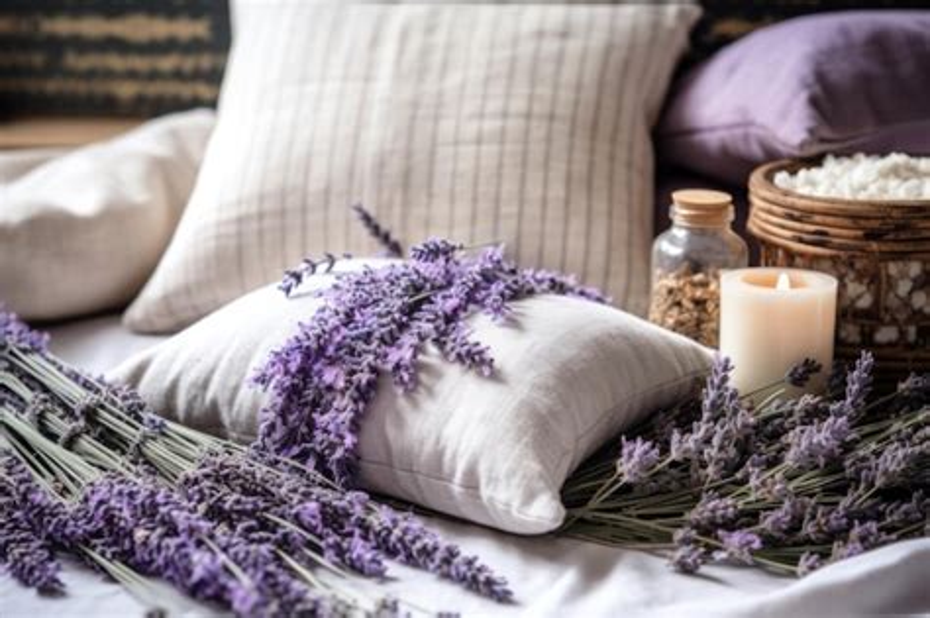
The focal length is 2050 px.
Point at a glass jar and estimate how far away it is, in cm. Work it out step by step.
Location: (695, 263)
Edge pixels: (681, 334), (707, 191)
Size in the image = sqrt((707 - 681)^2 + (334 - 191)^2) = 145 px
True size: about 9.9 cm
Distance = focal length * true size / size in the image = 2050 * 9.9 / 145 = 140.0 cm
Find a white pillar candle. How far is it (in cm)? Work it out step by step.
Location: (775, 324)
Edge pixels: (732, 361), (834, 277)
Size in the image = sqrt((834 - 732)^2 + (361 - 277)^2) = 132 px
True size: about 8.3 cm
Distance = focal length * true size / size in the image = 2050 * 8.3 / 132 = 128.9 cm
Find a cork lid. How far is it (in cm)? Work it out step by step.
Location: (701, 208)
Edge pixels: (671, 206), (732, 210)
Size in the image = sqrt((732 - 671)^2 + (210 - 206)^2) = 61 px
True size: about 4.1 cm
Distance = focal length * true size / size in the image = 2050 * 4.1 / 61 = 137.8 cm
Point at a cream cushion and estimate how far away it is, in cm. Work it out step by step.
Location: (452, 405)
Edge pixels: (110, 375), (675, 399)
Size in the image = sqrt((675 - 110)^2 + (399 - 375)^2) = 566 px
True size: about 33.5 cm
Distance = focal length * true size / size in the image = 2050 * 33.5 / 566 = 121.3 cm
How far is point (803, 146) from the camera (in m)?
1.437
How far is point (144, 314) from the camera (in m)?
1.575
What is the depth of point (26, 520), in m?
1.188
